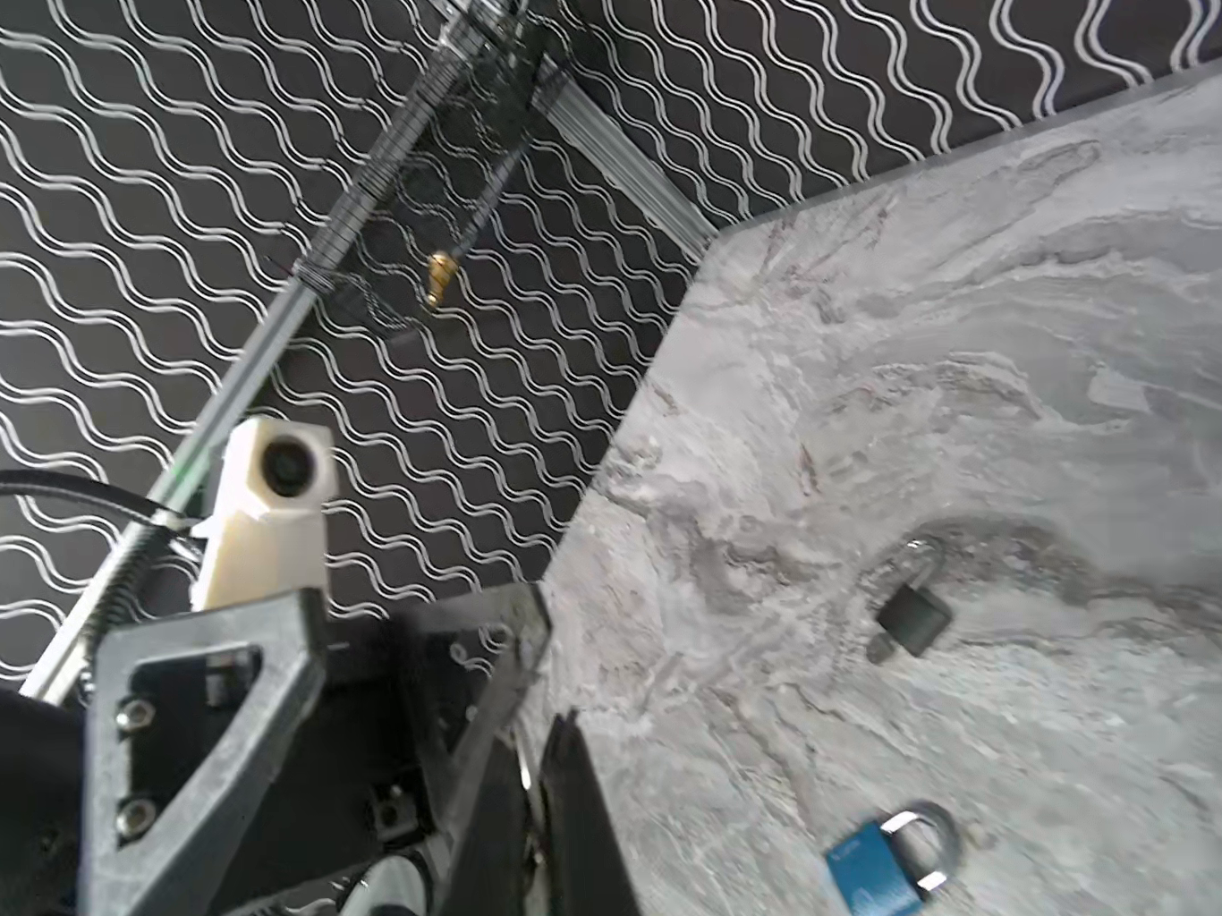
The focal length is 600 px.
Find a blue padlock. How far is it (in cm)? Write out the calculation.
Pixel: (883, 896)
Edge pixels: (842, 895), (959, 836)
Apparent size = √((959 - 842)² + (895 - 836)²) = 131 px
Real size ≈ 6.3 cm
Distance from the camera = focal length × real size / apparent size = 600 × 6.3 / 131 = 28.9 cm
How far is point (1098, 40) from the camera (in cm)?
43.4
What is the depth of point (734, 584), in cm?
47.6
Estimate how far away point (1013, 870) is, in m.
0.270
